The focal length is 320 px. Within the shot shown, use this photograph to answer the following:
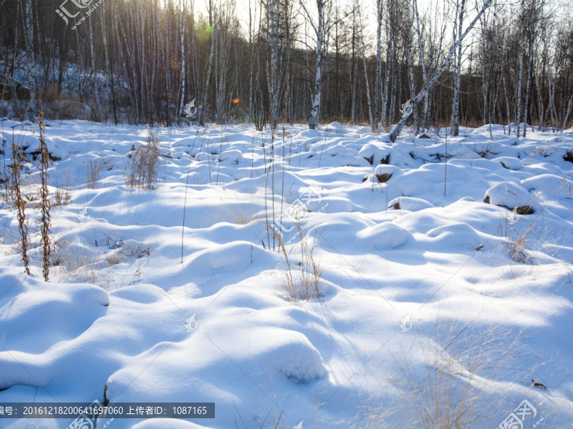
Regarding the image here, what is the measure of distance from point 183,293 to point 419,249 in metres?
1.82

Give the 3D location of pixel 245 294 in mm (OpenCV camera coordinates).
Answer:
(-223, 442, 1763)

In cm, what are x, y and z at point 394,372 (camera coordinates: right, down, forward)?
(43, 63, 126)

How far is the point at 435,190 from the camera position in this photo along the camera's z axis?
4450mm

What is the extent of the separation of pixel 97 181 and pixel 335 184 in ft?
11.7

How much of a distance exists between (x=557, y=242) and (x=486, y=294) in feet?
5.39

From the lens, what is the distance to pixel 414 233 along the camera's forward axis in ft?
9.30

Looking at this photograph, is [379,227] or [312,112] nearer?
[379,227]

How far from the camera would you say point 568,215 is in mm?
3499

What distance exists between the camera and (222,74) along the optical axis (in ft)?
54.4

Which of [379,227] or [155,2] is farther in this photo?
[155,2]

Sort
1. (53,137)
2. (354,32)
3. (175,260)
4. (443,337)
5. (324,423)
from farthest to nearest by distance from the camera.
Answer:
(354,32)
(53,137)
(175,260)
(443,337)
(324,423)

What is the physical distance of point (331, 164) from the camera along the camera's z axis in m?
5.88

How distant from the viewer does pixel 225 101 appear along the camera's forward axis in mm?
21530

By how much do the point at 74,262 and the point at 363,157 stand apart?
4847mm

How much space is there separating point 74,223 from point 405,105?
6.45 m

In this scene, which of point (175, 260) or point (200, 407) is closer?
point (200, 407)

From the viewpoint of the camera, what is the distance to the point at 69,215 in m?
3.31

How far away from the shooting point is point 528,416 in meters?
1.05

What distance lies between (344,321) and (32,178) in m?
5.31

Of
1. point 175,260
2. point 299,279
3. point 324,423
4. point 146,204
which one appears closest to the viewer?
point 324,423

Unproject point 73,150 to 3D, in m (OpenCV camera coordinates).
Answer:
(-4.32, -1.31, 6.68)

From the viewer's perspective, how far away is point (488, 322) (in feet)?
4.95
